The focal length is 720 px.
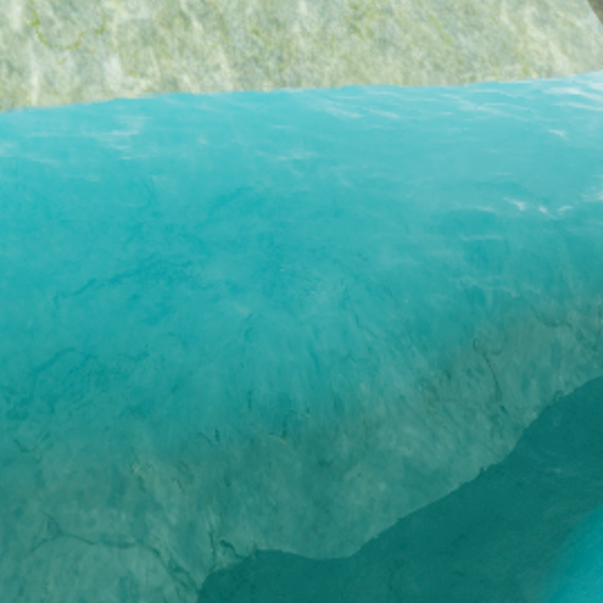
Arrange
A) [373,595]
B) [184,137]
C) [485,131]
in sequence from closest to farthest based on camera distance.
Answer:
[373,595] → [184,137] → [485,131]

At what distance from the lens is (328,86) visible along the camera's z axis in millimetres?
18035

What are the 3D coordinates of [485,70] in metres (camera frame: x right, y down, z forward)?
(5.05, -6.19, 19.20)

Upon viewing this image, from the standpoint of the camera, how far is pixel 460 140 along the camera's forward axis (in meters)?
18.0

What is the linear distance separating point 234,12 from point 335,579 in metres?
13.0

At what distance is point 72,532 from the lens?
41.6 feet

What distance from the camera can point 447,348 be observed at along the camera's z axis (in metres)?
15.6

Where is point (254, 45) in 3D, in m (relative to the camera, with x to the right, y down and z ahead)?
(-0.91, -5.95, 17.88)

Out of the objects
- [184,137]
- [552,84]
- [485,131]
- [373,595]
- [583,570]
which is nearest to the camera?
[583,570]

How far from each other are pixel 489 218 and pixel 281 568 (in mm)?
9249

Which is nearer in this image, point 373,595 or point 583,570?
point 583,570

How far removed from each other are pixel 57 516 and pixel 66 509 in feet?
0.54

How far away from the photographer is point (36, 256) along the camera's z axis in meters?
14.5

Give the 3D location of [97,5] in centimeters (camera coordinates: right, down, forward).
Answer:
(-409, -621, 1689)

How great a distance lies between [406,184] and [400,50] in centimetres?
406

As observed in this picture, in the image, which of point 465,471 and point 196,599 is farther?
point 465,471

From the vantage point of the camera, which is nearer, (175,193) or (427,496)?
(427,496)

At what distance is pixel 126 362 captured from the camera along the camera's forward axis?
13596 millimetres

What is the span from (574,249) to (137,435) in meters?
11.3

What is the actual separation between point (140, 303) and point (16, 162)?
3851 millimetres

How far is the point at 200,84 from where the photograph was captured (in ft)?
56.7

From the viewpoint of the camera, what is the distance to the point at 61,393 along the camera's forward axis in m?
13.5

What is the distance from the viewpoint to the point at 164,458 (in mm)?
13192
